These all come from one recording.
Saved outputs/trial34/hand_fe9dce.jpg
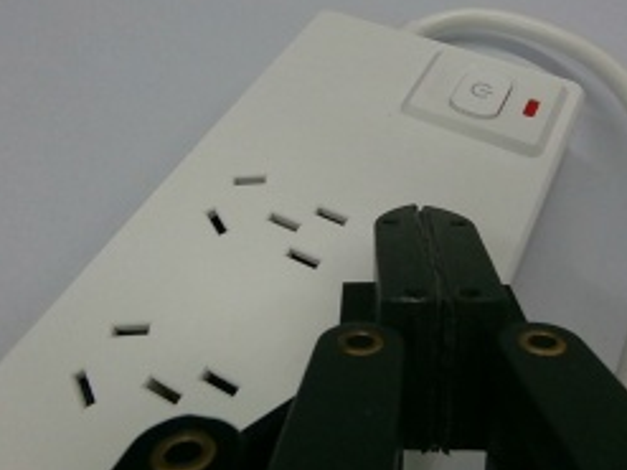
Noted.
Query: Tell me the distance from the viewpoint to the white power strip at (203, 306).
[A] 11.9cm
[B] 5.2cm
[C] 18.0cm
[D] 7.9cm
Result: [A]
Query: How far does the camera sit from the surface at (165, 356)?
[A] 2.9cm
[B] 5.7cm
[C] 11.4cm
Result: [C]
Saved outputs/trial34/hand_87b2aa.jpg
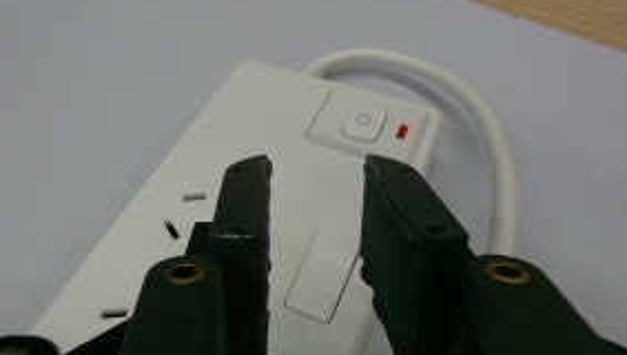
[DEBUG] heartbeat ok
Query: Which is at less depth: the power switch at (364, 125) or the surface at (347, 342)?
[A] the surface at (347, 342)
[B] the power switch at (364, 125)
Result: [A]
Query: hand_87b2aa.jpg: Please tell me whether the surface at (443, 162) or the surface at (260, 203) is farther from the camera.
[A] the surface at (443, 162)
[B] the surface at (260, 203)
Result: [A]
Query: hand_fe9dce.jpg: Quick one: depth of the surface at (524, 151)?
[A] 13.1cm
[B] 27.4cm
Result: [A]
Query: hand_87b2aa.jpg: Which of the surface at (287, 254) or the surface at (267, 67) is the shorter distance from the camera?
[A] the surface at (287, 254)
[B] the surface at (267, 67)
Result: [A]
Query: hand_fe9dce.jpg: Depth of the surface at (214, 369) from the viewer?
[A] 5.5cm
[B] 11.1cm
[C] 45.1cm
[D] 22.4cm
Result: [B]
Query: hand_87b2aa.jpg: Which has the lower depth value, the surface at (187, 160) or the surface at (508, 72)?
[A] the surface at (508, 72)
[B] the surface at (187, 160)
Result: [B]
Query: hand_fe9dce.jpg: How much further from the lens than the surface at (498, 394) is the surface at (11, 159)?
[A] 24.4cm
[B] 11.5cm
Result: [B]
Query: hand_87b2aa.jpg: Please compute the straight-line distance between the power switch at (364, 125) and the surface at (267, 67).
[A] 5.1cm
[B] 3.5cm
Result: [A]
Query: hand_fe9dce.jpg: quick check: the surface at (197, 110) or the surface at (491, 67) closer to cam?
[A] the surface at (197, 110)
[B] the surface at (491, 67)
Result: [B]
